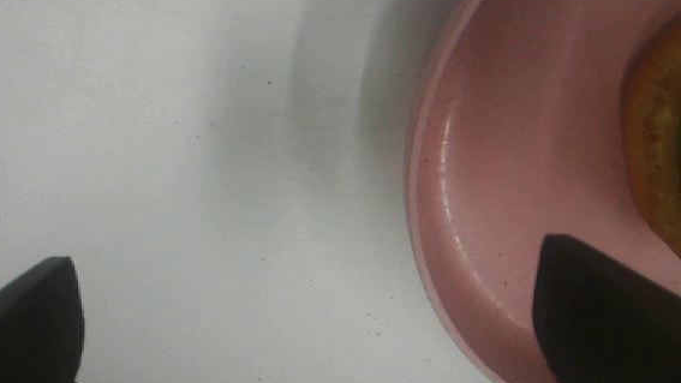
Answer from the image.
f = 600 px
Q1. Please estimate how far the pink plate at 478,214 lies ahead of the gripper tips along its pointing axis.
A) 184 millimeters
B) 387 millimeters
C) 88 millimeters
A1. C)

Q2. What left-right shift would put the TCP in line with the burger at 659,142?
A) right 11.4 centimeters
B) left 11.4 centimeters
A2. A)

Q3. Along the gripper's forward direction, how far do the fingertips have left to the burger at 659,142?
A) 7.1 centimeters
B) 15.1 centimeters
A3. A)

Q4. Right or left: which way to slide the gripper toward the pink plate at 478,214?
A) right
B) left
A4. A)

